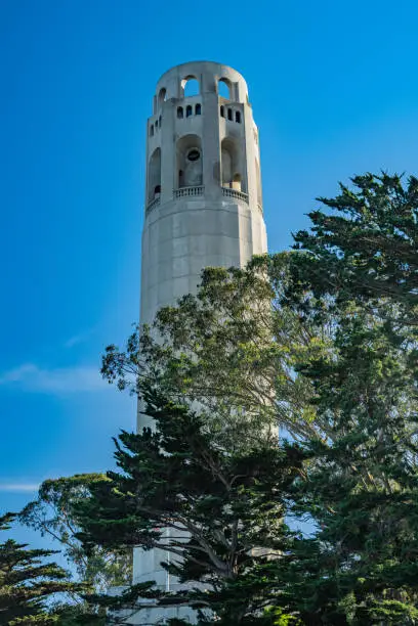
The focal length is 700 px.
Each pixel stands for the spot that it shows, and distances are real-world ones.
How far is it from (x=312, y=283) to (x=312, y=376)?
292 centimetres

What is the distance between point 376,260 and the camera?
1648 centimetres

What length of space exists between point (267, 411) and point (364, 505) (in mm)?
5802

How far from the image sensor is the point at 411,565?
13.5 meters

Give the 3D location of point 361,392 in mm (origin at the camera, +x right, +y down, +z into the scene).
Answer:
(3478, 1815, 15914)

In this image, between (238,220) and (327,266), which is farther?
(238,220)

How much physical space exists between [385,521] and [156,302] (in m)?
22.9

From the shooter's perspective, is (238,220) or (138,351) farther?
(238,220)

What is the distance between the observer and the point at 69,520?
38500mm

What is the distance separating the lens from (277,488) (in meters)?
19.0

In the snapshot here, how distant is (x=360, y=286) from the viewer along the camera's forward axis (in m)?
17.0

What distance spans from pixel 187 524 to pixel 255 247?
21.0 m

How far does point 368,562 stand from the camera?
47.7 feet

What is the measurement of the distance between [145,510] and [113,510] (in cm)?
91

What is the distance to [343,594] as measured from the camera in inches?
583

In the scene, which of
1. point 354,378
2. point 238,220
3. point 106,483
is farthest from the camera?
point 238,220

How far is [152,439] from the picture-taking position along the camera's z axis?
65.1 ft

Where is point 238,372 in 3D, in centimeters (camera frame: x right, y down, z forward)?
(89, 183, 2122)

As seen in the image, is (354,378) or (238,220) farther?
(238,220)

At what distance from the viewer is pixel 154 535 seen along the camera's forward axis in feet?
65.5

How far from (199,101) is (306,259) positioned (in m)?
27.0

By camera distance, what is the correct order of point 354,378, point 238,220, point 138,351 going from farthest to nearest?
point 238,220 > point 138,351 > point 354,378

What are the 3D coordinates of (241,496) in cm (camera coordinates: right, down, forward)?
(89, 505, 1911)
